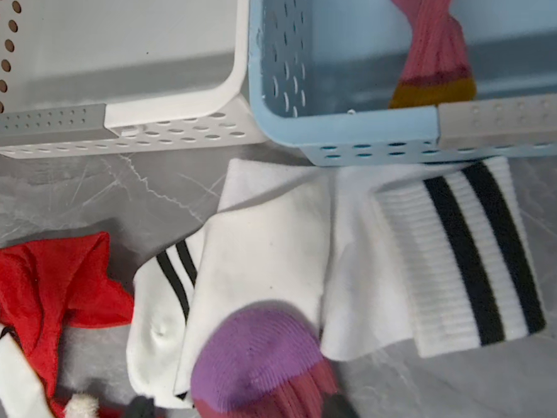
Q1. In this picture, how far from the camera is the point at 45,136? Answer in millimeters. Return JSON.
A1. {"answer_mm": 186}

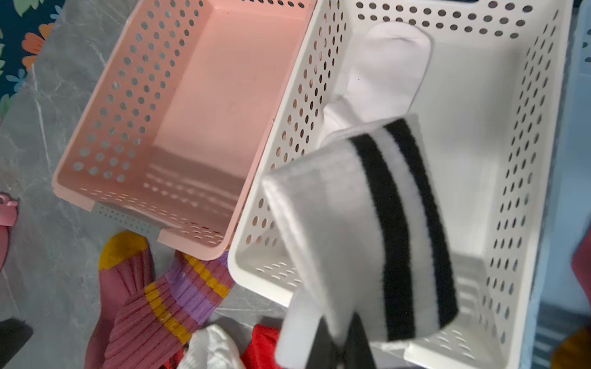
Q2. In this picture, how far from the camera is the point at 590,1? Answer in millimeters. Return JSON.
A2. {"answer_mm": 182}

